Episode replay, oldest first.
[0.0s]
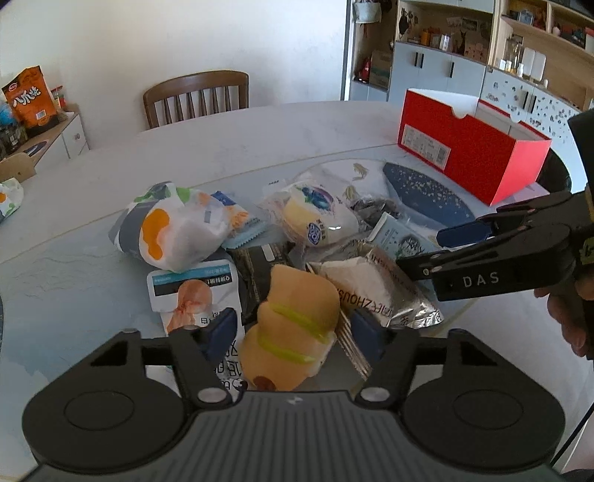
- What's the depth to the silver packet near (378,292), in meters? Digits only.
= 0.168
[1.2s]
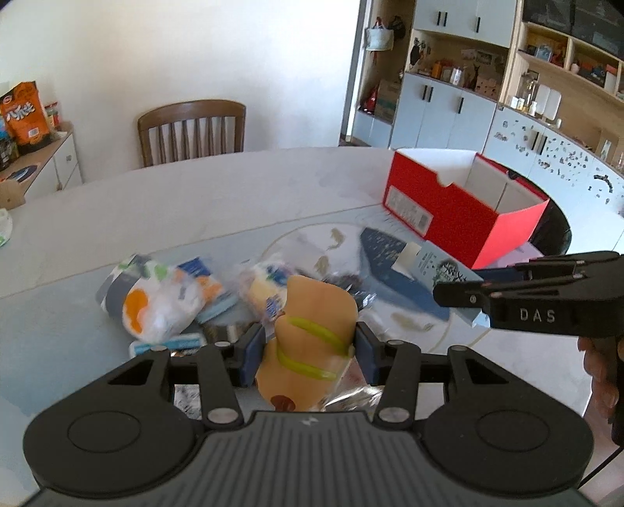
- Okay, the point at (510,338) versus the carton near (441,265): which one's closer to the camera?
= carton near (441,265)
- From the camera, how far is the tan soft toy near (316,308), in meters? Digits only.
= 0.139
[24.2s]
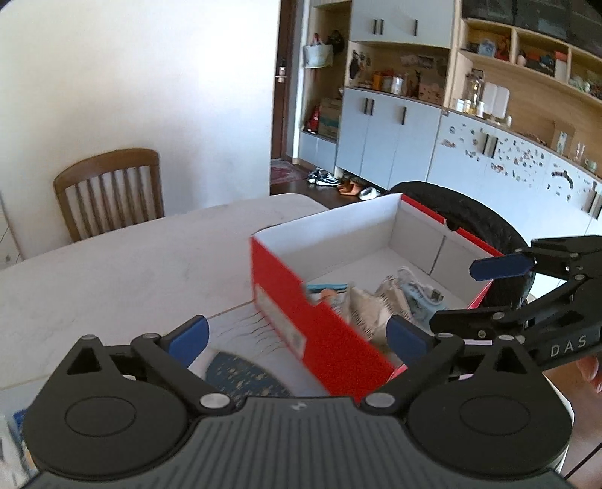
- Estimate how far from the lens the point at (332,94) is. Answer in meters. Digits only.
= 2.534
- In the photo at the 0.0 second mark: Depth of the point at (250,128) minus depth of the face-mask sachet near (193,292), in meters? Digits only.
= 0.286
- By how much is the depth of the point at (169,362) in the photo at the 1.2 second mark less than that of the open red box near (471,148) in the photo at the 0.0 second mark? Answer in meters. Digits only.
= 0.234
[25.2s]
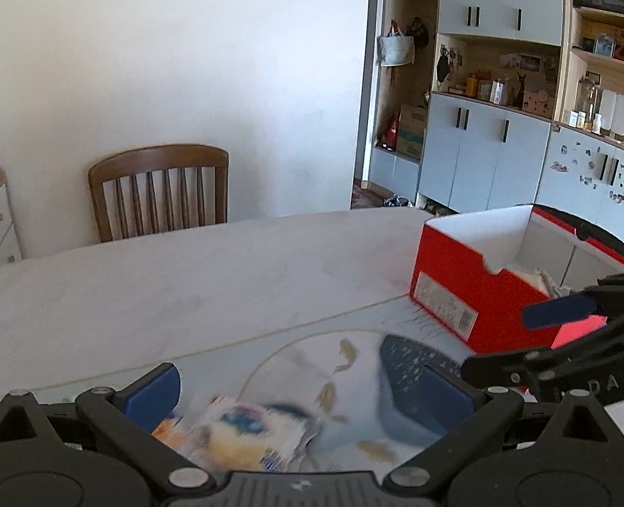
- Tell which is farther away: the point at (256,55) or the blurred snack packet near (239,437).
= point at (256,55)
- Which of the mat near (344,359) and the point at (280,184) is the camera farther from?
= point at (280,184)
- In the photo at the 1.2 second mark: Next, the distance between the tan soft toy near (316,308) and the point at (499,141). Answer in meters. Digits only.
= 2.243
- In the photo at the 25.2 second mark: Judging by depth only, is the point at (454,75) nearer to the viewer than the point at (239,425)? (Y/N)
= N
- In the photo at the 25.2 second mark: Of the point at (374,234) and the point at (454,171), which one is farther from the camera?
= point at (454,171)
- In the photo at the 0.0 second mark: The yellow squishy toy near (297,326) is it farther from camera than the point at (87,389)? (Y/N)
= Y
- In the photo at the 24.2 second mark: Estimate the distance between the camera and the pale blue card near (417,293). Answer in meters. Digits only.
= 0.354
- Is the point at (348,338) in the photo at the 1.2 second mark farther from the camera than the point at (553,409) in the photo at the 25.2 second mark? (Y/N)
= Y
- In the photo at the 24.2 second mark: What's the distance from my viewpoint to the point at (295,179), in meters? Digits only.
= 2.819
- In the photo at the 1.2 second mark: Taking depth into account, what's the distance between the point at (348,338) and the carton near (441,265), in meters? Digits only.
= 0.110
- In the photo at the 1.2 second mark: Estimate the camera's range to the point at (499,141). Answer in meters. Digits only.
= 1.665
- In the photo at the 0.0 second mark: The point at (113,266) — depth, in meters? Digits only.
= 0.234
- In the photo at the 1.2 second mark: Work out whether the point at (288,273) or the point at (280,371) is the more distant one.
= point at (288,273)
